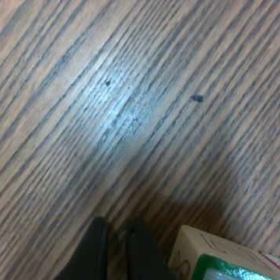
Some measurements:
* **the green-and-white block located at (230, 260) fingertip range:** 4.2 centimetres
